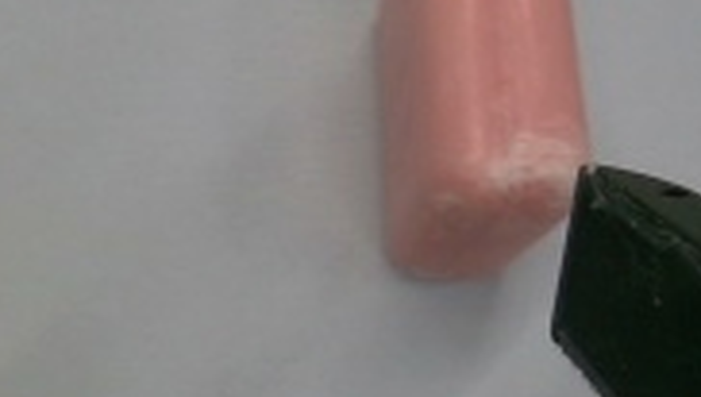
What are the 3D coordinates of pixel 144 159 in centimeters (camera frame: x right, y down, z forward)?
(-5.1, -1.0, 20.2)

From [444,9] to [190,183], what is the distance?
0.239 ft

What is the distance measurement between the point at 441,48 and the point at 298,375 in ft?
0.253

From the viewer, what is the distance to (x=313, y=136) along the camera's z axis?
21.1 centimetres

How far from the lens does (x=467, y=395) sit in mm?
192

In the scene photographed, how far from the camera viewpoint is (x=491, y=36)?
6.50 inches

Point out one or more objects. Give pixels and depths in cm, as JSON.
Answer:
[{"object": "pink block", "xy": [475, 63], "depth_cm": 16.3}]

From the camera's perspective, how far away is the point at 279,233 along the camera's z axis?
0.655 feet

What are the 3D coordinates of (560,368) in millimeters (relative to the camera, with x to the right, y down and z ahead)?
(47, 39, 198)

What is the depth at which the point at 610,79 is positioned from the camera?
22.8cm

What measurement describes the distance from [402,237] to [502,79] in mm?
42

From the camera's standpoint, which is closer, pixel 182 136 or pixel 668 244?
pixel 668 244

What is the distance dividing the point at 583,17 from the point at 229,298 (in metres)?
0.121

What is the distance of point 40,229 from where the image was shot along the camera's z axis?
19.1cm

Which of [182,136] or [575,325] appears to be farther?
[182,136]

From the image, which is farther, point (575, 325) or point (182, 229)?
point (182, 229)

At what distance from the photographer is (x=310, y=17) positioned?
0.732 ft

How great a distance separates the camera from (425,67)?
0.171m
